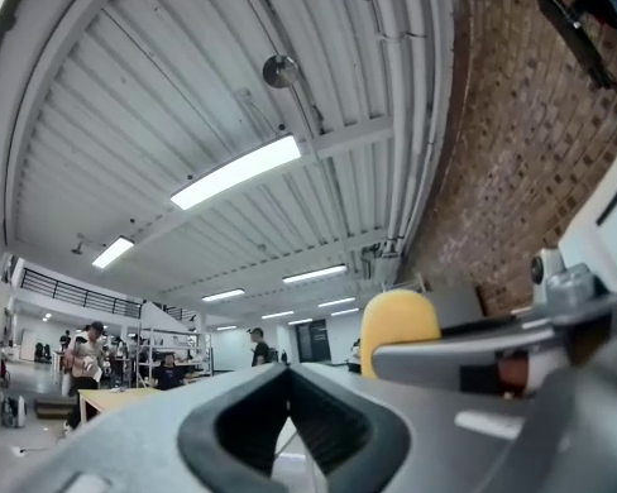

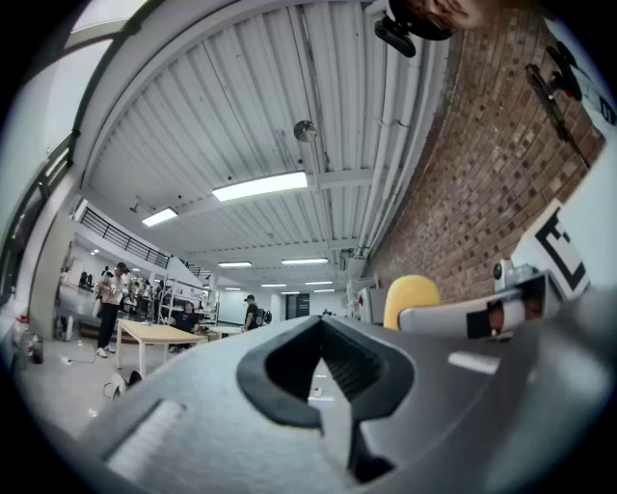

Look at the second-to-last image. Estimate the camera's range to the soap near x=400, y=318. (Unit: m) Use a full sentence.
The depth of the soap near x=400, y=318 is 0.12 m.
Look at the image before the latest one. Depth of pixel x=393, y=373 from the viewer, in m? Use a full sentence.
Pixel x=393, y=373 appears at a camera distance of 0.09 m.
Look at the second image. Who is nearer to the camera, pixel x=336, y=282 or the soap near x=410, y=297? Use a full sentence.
Weighing pixel x=336, y=282 against the soap near x=410, y=297 for camera distance, the nearer is the soap near x=410, y=297.
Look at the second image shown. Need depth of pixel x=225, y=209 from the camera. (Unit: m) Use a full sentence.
Seen from the camera, pixel x=225, y=209 lies at a depth of 2.15 m.
